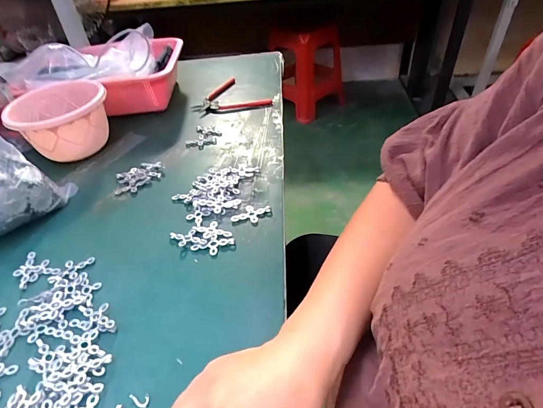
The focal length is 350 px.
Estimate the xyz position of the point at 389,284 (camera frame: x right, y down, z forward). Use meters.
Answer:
(0.076, 0.052, 0.227)

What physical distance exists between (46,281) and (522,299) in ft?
1.380

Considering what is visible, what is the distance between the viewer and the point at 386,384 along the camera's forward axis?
0.204 metres

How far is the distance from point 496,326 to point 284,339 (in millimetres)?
138

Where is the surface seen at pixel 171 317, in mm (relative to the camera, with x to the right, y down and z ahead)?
(-96, 108, 330)

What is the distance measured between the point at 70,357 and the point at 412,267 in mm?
292

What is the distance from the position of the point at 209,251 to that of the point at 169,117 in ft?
1.123

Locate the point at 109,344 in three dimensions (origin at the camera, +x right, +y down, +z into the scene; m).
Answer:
(-0.147, 0.127, 0.312)

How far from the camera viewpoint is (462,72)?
211.6 cm

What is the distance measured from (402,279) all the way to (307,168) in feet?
5.072

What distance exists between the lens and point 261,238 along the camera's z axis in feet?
1.304

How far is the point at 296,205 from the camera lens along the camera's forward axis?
1.426 m

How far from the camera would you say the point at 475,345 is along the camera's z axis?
0.536ft

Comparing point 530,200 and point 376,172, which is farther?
point 376,172

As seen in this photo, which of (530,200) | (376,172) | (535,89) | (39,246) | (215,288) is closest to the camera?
(530,200)

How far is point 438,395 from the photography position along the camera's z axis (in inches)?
6.58

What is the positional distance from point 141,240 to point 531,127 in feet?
1.234

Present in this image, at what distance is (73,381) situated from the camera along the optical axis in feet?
0.927

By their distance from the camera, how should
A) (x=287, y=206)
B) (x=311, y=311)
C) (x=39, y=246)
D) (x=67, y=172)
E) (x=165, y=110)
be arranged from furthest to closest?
(x=287, y=206), (x=165, y=110), (x=67, y=172), (x=39, y=246), (x=311, y=311)

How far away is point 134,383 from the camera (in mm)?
284

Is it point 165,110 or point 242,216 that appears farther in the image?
point 165,110

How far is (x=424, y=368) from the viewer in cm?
17.8
